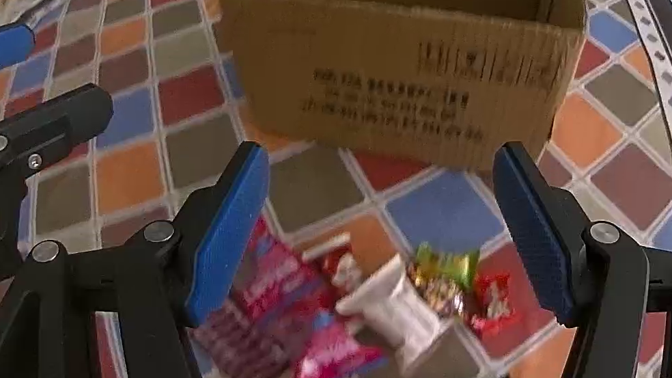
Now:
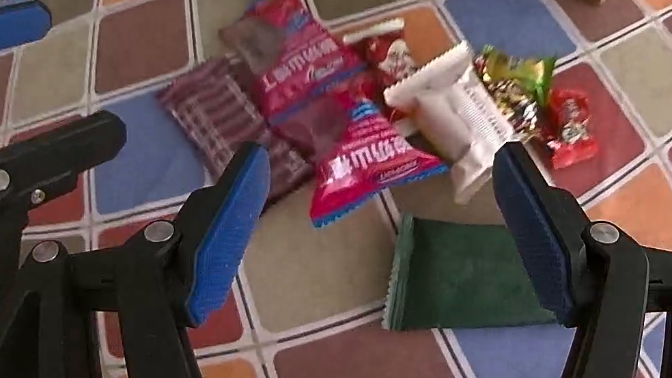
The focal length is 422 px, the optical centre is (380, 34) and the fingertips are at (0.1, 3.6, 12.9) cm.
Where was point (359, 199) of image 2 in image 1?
out of view
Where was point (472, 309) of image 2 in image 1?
out of view
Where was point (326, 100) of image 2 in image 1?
[293, 314]
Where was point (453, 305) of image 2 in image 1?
out of view
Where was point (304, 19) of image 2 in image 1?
[269, 242]
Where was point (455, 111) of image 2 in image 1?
[391, 317]
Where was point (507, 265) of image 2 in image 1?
out of view
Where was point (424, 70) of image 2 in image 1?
[366, 284]
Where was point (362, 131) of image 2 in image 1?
[322, 337]
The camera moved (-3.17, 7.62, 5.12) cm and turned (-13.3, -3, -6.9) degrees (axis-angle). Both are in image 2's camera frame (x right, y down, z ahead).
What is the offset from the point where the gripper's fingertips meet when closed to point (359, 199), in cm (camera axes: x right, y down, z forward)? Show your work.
Same point in image 1: out of view, so can't triangulate
Depth ≈ 15.6 cm
Right of the camera ≈ -0.8 cm
Down from the camera ≈ 6.4 cm
Offset = (right, down, depth) − fingertips = (-0.8, 6.4, 15.6) − (0.1, 3.6, 12.9) = (-0.9, 2.8, 2.7) cm
Would the fingertips close on that exact spot? no
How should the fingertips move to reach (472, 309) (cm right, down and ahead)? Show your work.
Same point in image 1: out of view, so can't triangulate
Depth ≈ 14.4 cm
Right of the camera ≈ 3.8 cm
Down from the camera ≈ 11.4 cm
Offset = (right, down, depth) − fingertips = (3.8, 11.4, 14.4) − (0.1, 3.6, 12.9) = (3.7, 7.8, 1.5) cm
Would the fingertips close on that exact spot? no
